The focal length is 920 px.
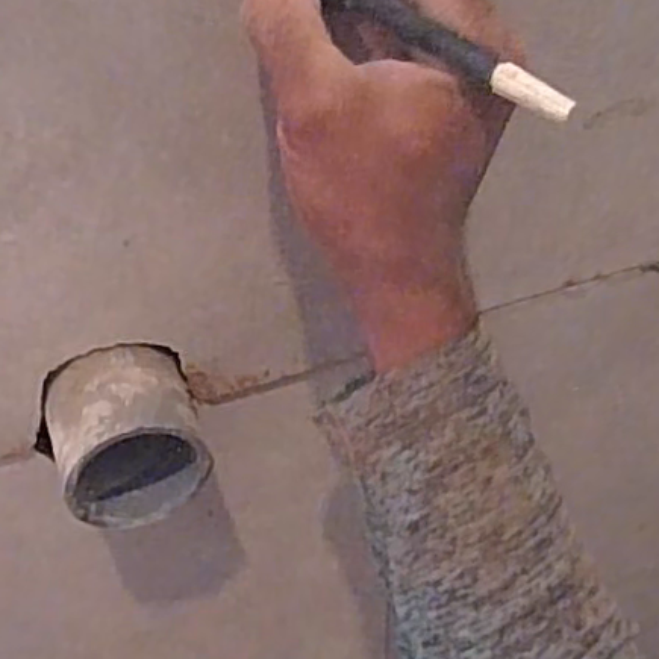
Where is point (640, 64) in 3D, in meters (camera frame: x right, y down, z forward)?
(0.140, -0.120, 0.409)

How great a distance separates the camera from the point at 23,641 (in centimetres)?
45.9

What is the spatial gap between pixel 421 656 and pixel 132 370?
156 millimetres

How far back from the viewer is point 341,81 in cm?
27.1

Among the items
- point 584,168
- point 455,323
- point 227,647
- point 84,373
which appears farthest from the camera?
point 227,647

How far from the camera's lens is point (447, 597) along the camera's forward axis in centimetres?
32.0

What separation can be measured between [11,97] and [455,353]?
167 millimetres

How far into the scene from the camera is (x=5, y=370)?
1.186 feet

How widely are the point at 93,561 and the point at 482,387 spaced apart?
0.772 feet

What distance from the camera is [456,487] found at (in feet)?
1.02

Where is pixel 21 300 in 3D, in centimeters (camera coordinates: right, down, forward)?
(-11.4, -1.1, 34.6)

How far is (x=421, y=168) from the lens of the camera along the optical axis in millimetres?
279

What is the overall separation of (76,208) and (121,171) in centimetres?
2.1

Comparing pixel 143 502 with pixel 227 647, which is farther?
pixel 227 647

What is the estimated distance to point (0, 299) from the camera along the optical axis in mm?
342

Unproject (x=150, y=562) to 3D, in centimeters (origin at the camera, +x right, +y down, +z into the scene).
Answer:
(-8.9, 11.7, 46.8)

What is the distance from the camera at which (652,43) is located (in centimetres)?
40.5

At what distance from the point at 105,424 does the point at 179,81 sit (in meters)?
0.13

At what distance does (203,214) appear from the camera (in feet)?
1.17

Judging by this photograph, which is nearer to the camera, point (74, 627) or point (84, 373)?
point (84, 373)

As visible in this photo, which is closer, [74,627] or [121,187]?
[121,187]

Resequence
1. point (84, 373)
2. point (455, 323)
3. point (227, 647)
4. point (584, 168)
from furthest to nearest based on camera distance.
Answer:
point (227, 647)
point (584, 168)
point (84, 373)
point (455, 323)
